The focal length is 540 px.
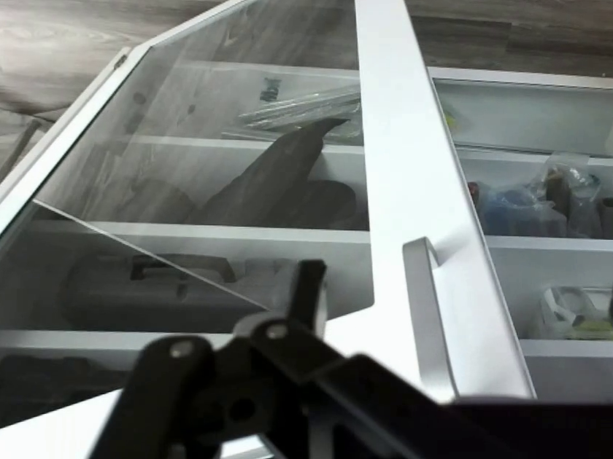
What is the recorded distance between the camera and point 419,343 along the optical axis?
0.715 feet

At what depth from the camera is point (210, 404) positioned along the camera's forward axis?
0.112 metres

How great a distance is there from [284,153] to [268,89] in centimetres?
30.2

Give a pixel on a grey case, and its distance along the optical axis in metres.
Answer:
(170, 298), 0.772 metres

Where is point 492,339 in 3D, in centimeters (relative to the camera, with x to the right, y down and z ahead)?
(8.3, 4.9, 23.2)

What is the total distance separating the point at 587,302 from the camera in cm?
83.1

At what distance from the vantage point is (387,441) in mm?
78

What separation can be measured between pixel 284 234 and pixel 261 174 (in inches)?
7.68

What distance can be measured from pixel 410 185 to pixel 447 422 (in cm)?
27.9

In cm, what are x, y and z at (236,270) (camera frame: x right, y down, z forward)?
(-9.9, 5.9, 78.8)

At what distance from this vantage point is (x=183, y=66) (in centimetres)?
128.3

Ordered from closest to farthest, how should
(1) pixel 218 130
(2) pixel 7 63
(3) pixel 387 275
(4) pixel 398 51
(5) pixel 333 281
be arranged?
1. (3) pixel 387 275
2. (4) pixel 398 51
3. (5) pixel 333 281
4. (1) pixel 218 130
5. (2) pixel 7 63

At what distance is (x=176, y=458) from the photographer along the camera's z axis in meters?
0.086

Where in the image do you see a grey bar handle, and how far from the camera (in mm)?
(429, 319), 226 mm

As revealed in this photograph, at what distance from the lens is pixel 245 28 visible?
53.92 inches

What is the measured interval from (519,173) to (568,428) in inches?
39.82

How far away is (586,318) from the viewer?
80.8cm

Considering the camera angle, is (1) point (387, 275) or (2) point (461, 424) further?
(1) point (387, 275)
